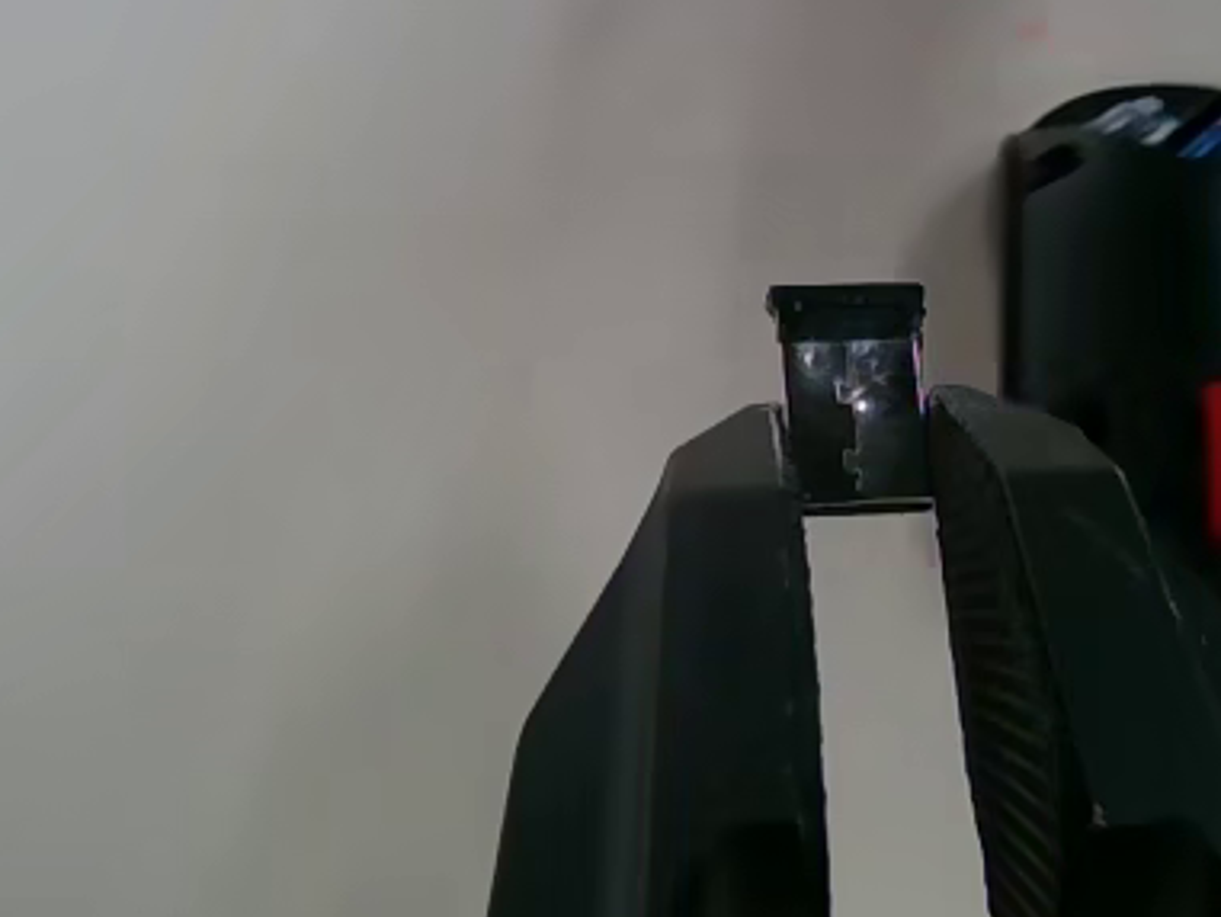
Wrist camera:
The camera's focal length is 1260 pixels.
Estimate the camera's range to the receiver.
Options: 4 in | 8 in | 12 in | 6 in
4 in

